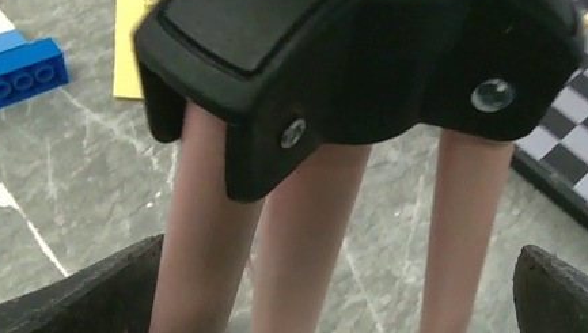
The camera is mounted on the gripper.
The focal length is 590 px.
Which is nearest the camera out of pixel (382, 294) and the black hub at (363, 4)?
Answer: the black hub at (363, 4)
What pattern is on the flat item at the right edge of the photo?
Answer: It has a checkered pattern of dark and light squares.
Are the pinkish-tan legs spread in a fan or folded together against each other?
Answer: Spread apart
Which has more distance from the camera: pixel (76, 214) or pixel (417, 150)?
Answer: pixel (417, 150)
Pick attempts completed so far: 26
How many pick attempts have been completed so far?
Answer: 26 pick attempts
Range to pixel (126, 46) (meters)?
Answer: 0.516 m
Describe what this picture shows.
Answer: A black plastic piece with pinkish-tan legs and shiny metal fasteners is seen close up above a grey veined surface, with a blue studded brick, a yellow item and part of a checkered board nearby.
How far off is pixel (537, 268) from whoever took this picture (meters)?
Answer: 0.124 m
